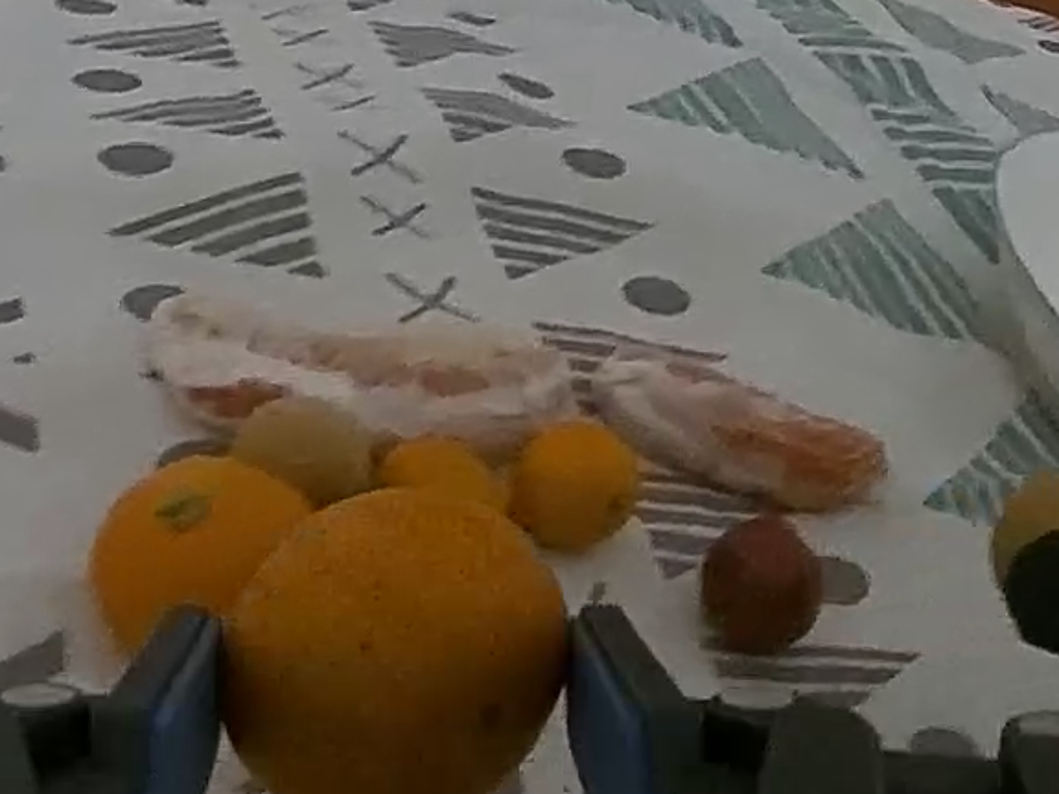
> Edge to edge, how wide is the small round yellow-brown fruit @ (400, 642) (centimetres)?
~3.8 cm
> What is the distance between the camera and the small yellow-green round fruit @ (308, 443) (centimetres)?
~24.0 cm
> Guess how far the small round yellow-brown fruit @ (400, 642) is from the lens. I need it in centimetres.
~13.3 cm
